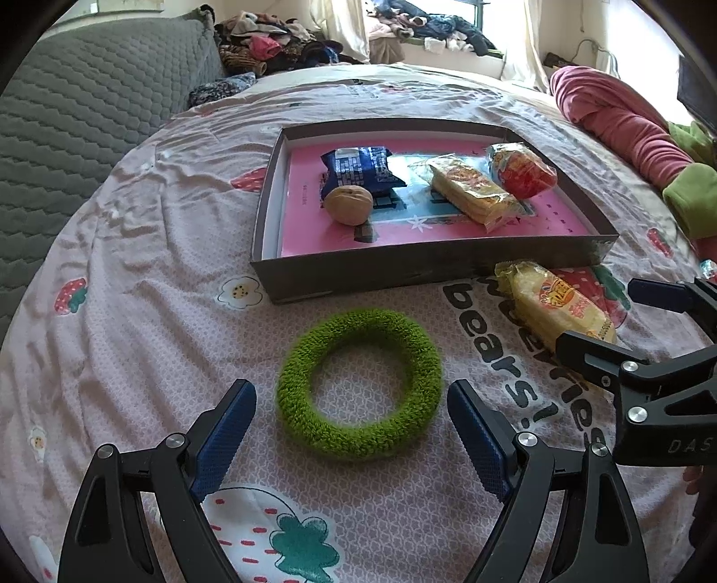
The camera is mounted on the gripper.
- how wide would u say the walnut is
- 3.6 centimeters
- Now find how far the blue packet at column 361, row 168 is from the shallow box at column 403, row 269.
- 10.8 centimeters
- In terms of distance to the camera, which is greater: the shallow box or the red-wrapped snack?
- the red-wrapped snack
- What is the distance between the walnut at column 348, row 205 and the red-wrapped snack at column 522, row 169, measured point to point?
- 16.0 centimeters
